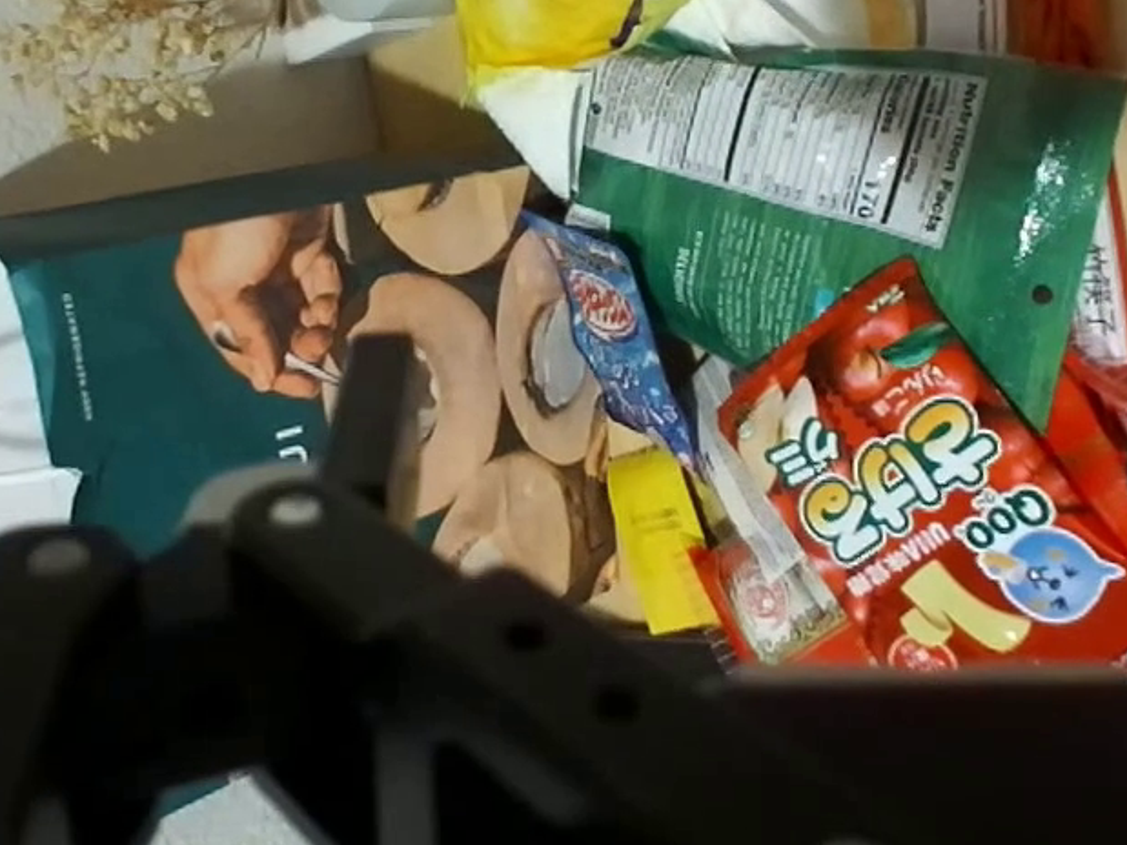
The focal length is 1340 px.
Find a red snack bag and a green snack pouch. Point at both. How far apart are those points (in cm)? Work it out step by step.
Red snack bag: at (920, 490), depth ≈ 45.0 cm
Green snack pouch: at (783, 168), depth ≈ 47.5 cm
Offset across the image ≈ 11.8 cm
Depth offset = 47.5 - 45.0 = 2.5 cm
Straight-line distance = √(offset across the image² + depth offset²) = √(11.8² + 2.5²) = 12.1 cm
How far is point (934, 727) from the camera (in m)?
0.091
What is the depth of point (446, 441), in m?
0.547
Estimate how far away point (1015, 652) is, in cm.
44.0
